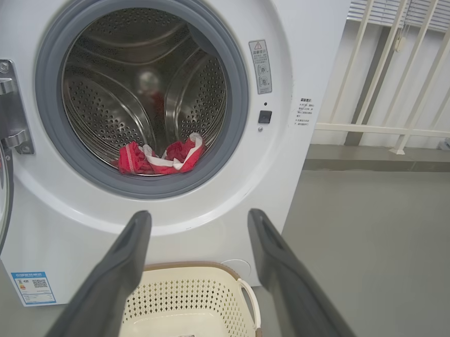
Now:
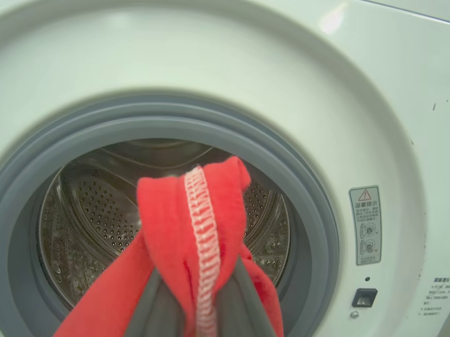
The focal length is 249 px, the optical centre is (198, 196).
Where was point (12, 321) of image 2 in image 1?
[61, 135]
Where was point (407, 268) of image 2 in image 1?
[286, 94]
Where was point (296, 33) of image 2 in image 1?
out of view
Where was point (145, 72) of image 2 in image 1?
out of view
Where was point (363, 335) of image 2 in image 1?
[267, 143]
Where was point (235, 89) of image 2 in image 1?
out of view
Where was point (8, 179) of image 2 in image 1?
[56, 36]
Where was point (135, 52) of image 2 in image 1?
out of view
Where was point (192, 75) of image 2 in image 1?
out of view
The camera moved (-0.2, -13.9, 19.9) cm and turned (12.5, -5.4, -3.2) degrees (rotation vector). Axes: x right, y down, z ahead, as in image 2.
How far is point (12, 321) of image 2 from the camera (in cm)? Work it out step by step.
In image 1: (61, 135)
Lens distortion: too large to triangulate
Estimated depth ≈ 22.8 cm
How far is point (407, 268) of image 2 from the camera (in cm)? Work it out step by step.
In image 1: (286, 94)
Lens distortion: too large to triangulate
Estimated depth ≈ 23.1 cm
